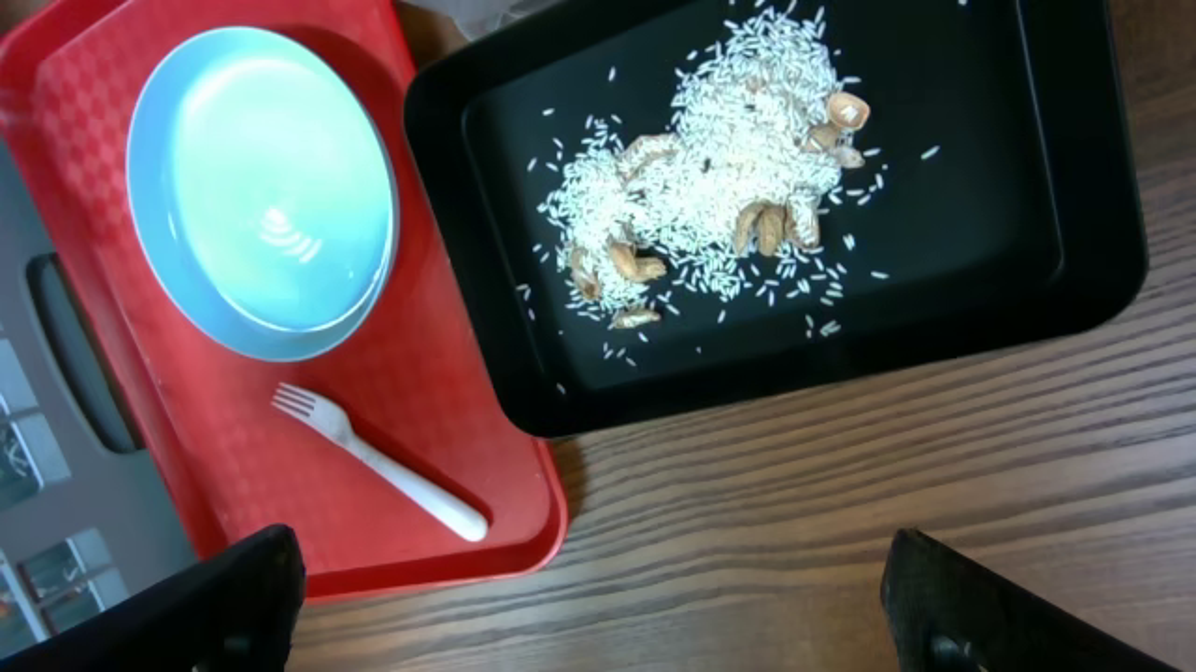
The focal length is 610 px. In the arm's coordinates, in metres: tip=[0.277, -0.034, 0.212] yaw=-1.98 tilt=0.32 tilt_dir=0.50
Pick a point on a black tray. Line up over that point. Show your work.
Black tray: at (998, 230)
Going straight down, the gripper lands at: (708, 307)
Gap right in the image ≈ 0.122 m
Gap up in the image ≈ 0.041 m
Image right, in the arm's axes = (cos(yaw), sin(yaw)) = (cos(-1.98), sin(-1.98)) = (-0.398, -0.917)
Image up, in the arm's axes = (-sin(yaw), cos(yaw)) = (0.917, -0.398)
Move = gap right · image right + gap up · image up = 0.122 · (-0.398, -0.917) + 0.041 · (0.917, -0.398) = (-0.011, -0.128) m
Goal = tip + move = (0.277, -0.034) + (-0.011, -0.128) = (0.266, -0.162) m
Length of the move = √((-0.011)² + (-0.128)²) = 0.128 m
Already lined up (within 0.02 m)? 0.128 ≥ 0.02, so no
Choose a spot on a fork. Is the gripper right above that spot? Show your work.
Fork: at (296, 402)
Going straight down, the gripper lands at: (708, 307)
Gap right in the image ≈ -0.259 m
Gap up in the image ≈ -0.076 m
Image right, in the arm's axes = (cos(yaw), sin(yaw)) = (cos(-1.98), sin(-1.98)) = (-0.398, -0.917)
Image up, in the arm's axes = (-sin(yaw), cos(yaw)) = (0.917, -0.398)
Move = gap right · image right + gap up · image up = -0.259 · (-0.398, -0.917) + (-0.076) · (0.917, -0.398) = (0.033, 0.268) m
Goal = tip + move = (0.277, -0.034) + (0.033, 0.268) = (0.310, 0.234) m
Length of the move = √(0.033² + 0.268²) = 0.270 m
Lined up (within 0.02 m)? 0.270 ≥ 0.02, so no
